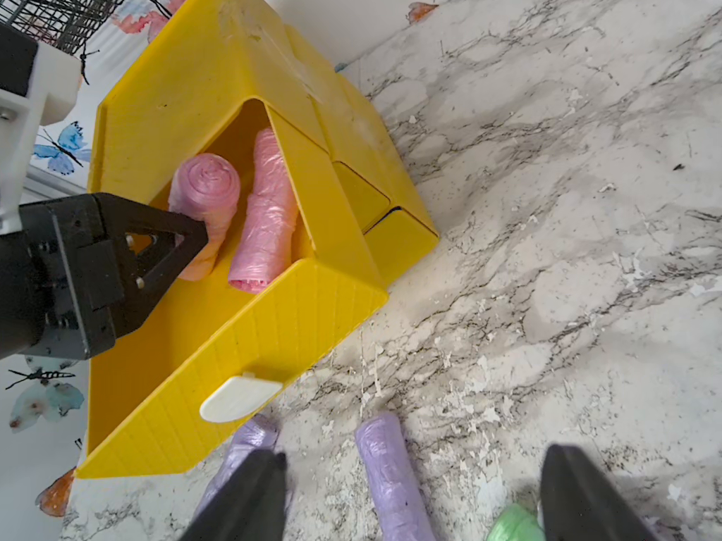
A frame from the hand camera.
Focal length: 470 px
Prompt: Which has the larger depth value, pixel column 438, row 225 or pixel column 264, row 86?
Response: Looks like pixel column 438, row 225.

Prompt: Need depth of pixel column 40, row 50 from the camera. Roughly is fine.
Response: Around 221 millimeters.

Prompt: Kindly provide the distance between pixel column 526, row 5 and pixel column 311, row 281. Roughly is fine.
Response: It's about 402 millimeters.

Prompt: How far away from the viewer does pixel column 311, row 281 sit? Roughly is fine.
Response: About 228 millimeters from the camera.

